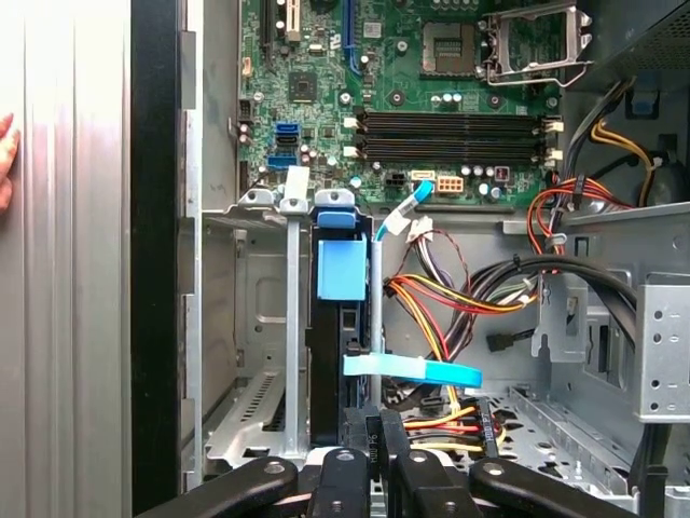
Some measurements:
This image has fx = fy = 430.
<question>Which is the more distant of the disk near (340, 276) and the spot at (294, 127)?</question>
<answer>the spot at (294, 127)</answer>
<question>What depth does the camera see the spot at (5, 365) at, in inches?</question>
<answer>roughly 13.6 in</answer>
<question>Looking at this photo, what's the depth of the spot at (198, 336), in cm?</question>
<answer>roughly 17.8 cm</answer>
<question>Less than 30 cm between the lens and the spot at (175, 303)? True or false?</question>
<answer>true</answer>
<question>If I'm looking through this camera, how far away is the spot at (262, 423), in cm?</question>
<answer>roughly 23.0 cm</answer>
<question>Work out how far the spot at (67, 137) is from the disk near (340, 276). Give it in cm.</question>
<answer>roughly 29.2 cm</answer>
